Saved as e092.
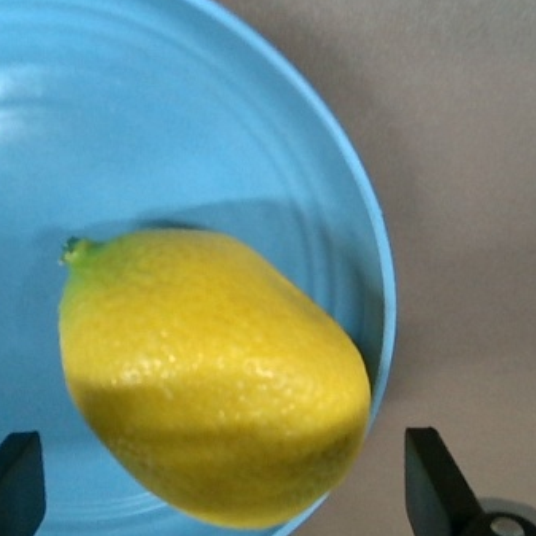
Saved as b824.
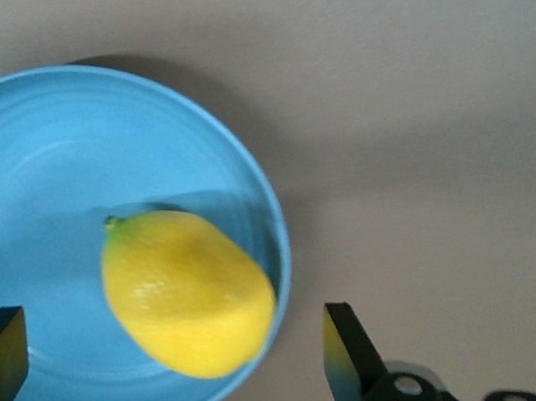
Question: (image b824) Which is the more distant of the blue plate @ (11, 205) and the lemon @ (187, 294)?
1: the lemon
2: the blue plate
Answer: 2

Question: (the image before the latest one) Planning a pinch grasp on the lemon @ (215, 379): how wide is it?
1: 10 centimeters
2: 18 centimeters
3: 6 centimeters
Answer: 3

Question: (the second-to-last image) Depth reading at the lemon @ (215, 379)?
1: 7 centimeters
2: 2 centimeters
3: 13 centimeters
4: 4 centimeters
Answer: 3

